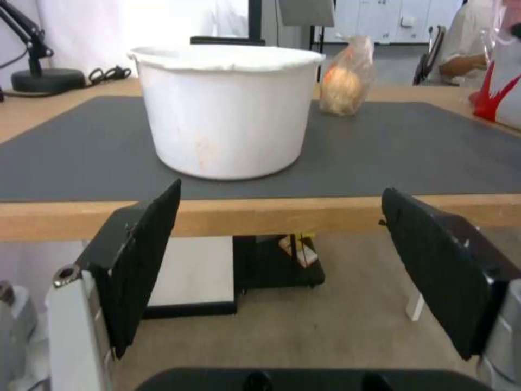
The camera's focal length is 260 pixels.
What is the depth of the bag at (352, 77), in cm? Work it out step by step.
Physical span ≈ 8.3 cm
Edge pixels: (329, 66), (370, 85)
Span in the image = √((370 − 329)² + (85 − 66)²) = 45 px
Depth = focal length × physical span / span in the image = 260 × 8.3 / 45 = 48.0 cm
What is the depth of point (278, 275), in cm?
129.5
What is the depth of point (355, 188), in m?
0.301
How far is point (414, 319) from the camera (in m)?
1.192
